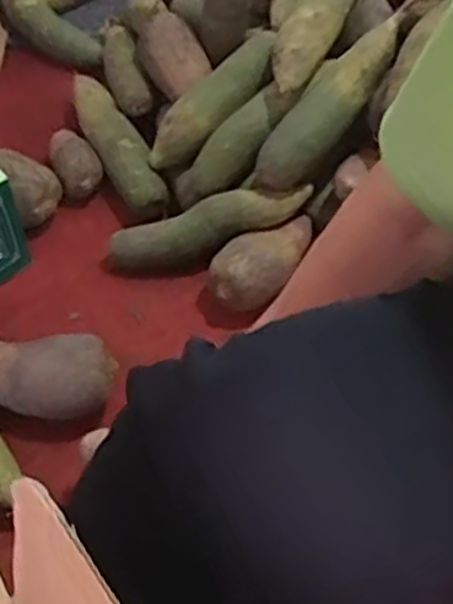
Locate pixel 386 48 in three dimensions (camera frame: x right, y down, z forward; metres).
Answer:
(0.159, -0.255, 0.804)

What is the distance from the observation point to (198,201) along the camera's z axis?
87.6 centimetres

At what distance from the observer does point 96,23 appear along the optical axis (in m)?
1.172

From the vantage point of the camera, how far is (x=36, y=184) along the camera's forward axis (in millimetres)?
871

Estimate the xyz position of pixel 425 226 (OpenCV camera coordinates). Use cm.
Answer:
(10.7, -4.1, 43.4)

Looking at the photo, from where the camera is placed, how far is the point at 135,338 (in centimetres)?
82.3

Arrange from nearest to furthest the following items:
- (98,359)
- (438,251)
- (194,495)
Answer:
1. (194,495)
2. (438,251)
3. (98,359)

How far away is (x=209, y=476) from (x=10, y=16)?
101.9 cm

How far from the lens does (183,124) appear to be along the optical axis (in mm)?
874

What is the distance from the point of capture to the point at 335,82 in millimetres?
797

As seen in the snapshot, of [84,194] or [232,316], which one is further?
[84,194]

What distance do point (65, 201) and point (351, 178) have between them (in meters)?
0.340

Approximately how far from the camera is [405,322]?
0.311 m

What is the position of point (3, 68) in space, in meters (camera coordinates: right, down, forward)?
(-0.327, -0.343, 1.127)

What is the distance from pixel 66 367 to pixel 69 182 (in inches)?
11.72

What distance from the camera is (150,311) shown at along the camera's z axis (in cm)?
85.0

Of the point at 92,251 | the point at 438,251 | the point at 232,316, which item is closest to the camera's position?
the point at 438,251

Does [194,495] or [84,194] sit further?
[84,194]

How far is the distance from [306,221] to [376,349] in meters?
0.561

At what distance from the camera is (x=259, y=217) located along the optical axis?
82.9cm

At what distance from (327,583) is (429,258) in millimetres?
210

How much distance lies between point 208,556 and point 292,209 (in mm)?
592

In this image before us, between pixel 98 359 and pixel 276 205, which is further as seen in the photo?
pixel 276 205
